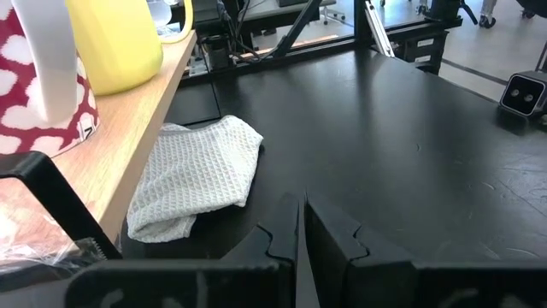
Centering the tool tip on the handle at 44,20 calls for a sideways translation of 9.4cm to the left.
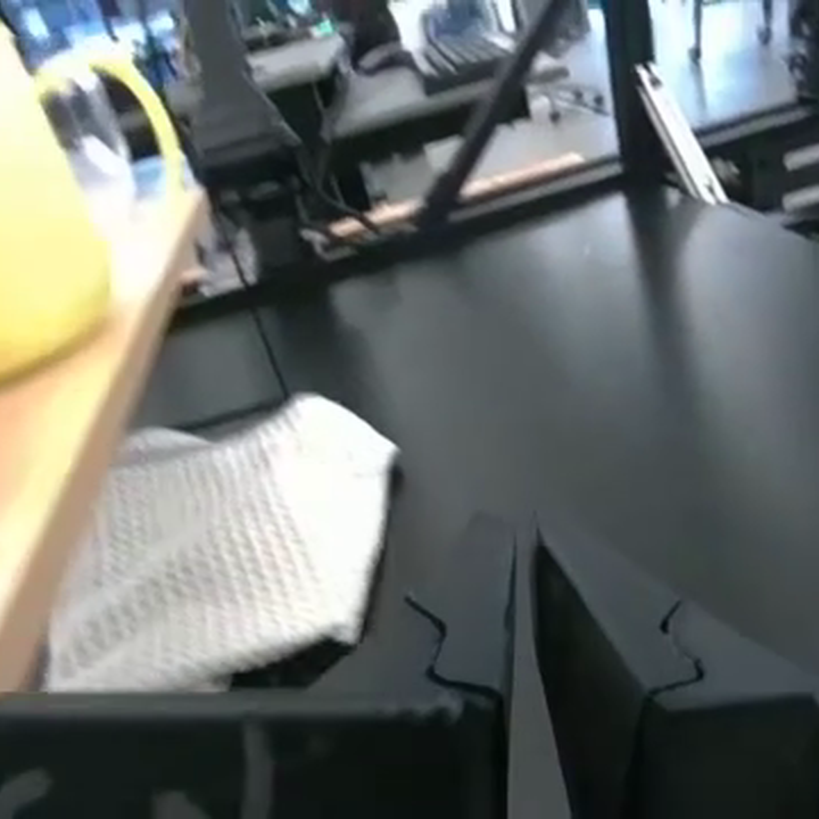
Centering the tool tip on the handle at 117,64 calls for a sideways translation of 11.9cm to the left.
